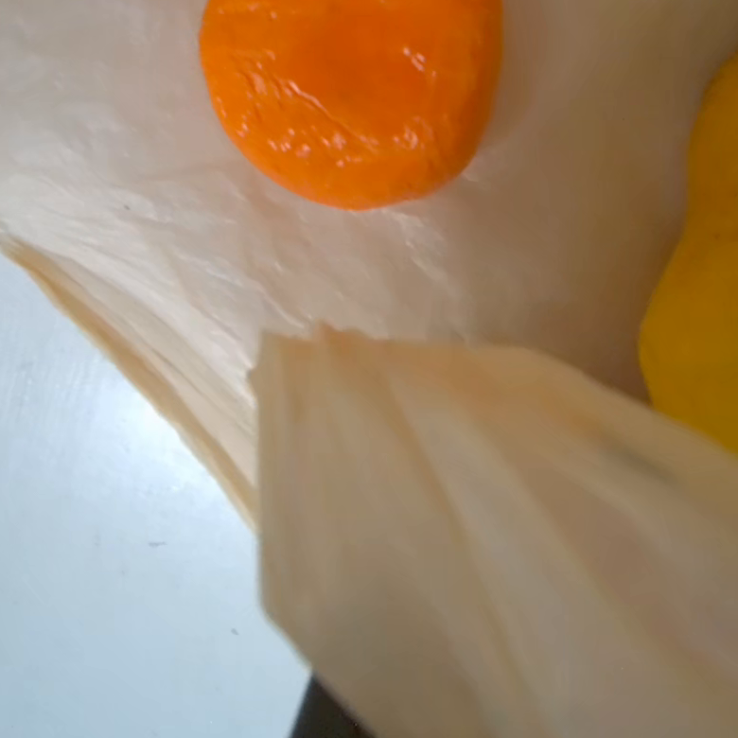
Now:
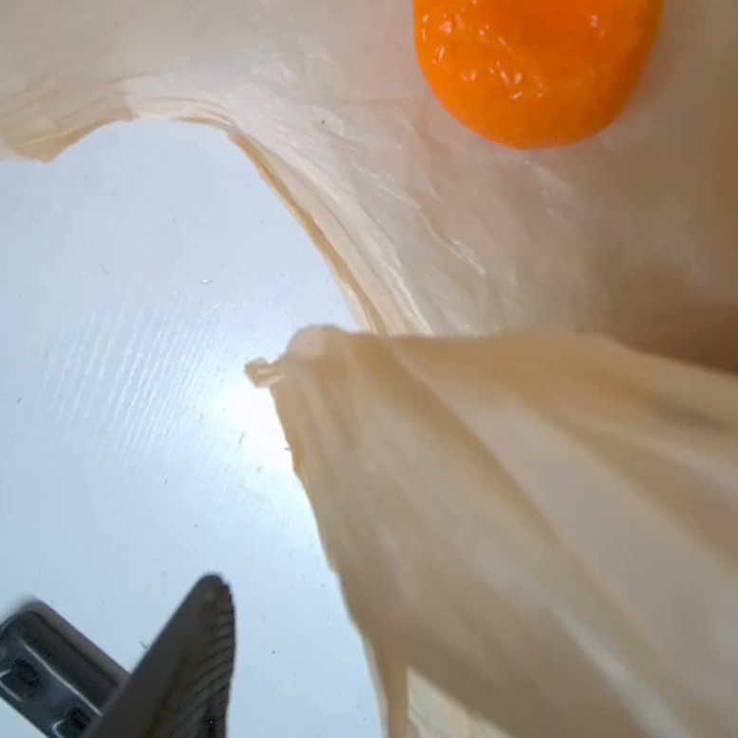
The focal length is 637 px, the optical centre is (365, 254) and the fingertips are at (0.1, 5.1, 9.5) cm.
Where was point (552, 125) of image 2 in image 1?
[394, 187]
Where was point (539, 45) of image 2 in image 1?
[359, 99]
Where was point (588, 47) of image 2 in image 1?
[419, 95]
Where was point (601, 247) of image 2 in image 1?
[479, 299]
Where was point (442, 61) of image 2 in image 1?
[246, 132]
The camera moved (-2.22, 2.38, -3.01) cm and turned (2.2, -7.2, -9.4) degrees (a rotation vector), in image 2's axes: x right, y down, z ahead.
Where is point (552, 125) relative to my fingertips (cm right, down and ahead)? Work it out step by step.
Same point in image 1: (394, 187)
Lens distortion: small
Corrected for the turn = (394, 187) rotated by (-2.2, 7.2, 9.4) degrees = (483, 223)
Parallax in y = 223 - 125 = 98 px
Pixels from centre = 223 - 254 = -31 px
Depth = (focal length · move down - pixels from centre · move ahead) / parallax = (637 · 2.38 - (-31) · (-3.01)) / 98 = (1516.06 - 93.31) / 98 = 1422.75 / 98 = 14.5 cm
Right of the camera ≈ 4.3 cm
Down from the camera ≈ -2.8 cm
Offset = (right, down, depth) - fingertips = (4.3, -2.8, 14.5) - (0.1, 5.1, 9.5) = (4.2, -7.9, 5.0) cm
Between the fingers? no
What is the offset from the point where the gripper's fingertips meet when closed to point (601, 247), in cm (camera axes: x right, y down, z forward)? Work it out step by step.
Same point in image 1: (479, 299)
Lens distortion: small
Corrected for the turn = (479, 299) rotated by (-2.2, 7.2, 9.4) degrees = (553, 351)
Parallax in y = 351 - 247 = 104 px
Pixels from centre = 351 - 254 = 97 px
Depth = (focal length · move down - pixels from centre · move ahead) / parallax = (637 · 2.38 - 97 · (-3.01)) / 104 = (1516.06 - (-291.97)) / 104 = 1808.03 / 104 = 17.4 cm
Right of the camera = (x - centre x) · depth / focal length = (601 - 365) · 17.4 / 637 = 6.4 cm
Down from the camera = (y - centre y) · depth / focal length = (247 - 254) · 17.4 / 637 = -0.2 cm
Offset = (right, down, depth) - fingertips = (6.4, -0.2, 17.4) - (0.1, 5.1, 9.5) = (6.3, -5.3, 7.9) cm
Between the fingers? no
